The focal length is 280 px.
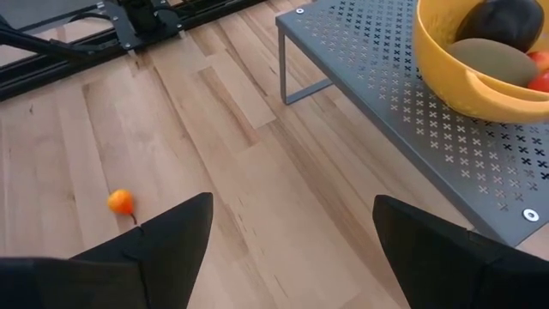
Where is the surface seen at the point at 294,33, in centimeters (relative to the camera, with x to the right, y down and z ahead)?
(2.6, -14.3, 32.0)

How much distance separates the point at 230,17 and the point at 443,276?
646mm

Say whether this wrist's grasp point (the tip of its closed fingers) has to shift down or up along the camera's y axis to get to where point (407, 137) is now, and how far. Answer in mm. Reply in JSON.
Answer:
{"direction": "up", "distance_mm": 35}

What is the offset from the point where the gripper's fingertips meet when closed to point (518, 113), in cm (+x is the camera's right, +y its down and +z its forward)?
(13.1, -4.3, 4.8)

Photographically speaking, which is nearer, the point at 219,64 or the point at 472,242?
the point at 472,242

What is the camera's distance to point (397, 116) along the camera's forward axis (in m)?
0.248

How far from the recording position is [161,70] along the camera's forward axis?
20.86 inches

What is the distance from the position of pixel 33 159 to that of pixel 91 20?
374 millimetres

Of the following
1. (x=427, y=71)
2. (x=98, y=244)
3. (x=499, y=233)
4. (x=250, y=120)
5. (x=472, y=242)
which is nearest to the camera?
(x=472, y=242)

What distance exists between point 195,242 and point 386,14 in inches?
13.80

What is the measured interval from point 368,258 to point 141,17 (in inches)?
22.55

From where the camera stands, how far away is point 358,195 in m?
0.375

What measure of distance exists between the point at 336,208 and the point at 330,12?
0.246 metres

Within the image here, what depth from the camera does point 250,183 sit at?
1.294ft

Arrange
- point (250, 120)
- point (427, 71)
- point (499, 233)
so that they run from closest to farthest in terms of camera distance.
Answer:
point (499, 233), point (427, 71), point (250, 120)

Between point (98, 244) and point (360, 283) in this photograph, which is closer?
point (360, 283)

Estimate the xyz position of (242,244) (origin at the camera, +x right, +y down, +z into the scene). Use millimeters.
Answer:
(-38, 111, 350)

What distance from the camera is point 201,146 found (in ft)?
1.419

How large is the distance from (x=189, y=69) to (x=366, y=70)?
361 mm

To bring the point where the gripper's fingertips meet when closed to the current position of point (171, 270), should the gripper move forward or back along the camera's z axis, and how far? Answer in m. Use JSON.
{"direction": "back", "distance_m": 0.041}

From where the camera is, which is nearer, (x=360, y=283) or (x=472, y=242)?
(x=472, y=242)

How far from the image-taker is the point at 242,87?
0.494 m

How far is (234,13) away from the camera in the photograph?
61.3 cm

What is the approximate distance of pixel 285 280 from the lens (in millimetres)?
325

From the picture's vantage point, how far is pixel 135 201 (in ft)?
1.279

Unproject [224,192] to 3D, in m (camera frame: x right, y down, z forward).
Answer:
(-0.067, 0.050, 0.389)

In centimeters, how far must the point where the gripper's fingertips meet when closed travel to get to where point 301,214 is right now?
26.4
